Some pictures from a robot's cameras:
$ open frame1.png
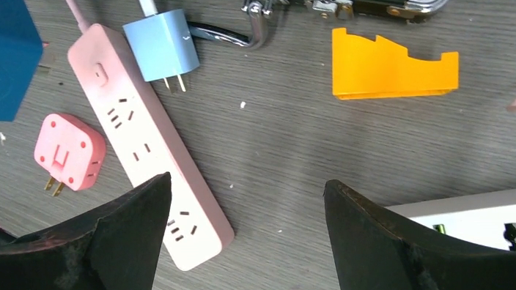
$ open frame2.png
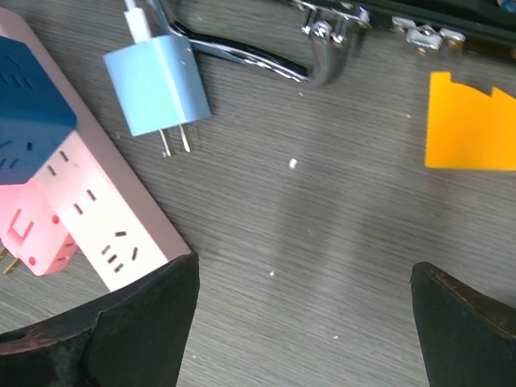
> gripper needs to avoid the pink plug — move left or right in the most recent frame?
Right
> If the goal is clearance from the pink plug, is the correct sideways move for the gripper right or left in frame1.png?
Right
